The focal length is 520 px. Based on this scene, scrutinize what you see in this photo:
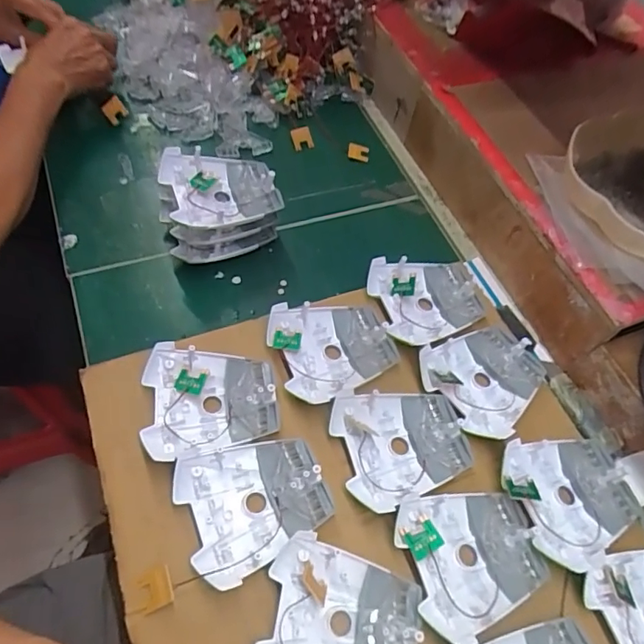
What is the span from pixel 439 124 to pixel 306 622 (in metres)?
0.51

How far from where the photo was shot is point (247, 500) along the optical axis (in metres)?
0.40

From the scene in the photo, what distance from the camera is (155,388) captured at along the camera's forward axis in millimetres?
430

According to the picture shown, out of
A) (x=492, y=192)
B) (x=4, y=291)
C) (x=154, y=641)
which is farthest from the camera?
(x=4, y=291)

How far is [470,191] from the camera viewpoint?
1.852 ft

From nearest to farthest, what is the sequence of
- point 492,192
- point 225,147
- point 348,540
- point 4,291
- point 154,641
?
point 154,641 → point 348,540 → point 492,192 → point 225,147 → point 4,291

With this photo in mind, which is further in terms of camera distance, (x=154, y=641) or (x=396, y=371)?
(x=396, y=371)

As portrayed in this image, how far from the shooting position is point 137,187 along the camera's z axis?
0.57 m

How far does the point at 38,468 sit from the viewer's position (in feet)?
3.49

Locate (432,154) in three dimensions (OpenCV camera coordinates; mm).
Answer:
(131, -197, 606)

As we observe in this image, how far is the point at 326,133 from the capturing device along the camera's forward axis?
2.120 ft

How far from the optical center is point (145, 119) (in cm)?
61.6

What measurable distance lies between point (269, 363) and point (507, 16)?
50.0cm

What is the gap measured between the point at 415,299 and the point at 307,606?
0.957 ft

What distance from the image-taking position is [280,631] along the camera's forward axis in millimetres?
349

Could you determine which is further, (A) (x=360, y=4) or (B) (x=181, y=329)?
(A) (x=360, y=4)

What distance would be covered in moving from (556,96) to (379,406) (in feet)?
1.48

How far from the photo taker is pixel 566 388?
19.20 inches

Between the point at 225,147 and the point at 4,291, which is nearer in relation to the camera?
the point at 225,147

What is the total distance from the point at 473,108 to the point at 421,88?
6.7 centimetres

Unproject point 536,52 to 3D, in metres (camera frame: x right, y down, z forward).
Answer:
(0.258, -0.323, 0.617)

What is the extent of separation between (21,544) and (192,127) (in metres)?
0.92

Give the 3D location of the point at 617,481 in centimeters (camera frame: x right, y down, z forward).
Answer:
(25.0, 13.5, 43.6)
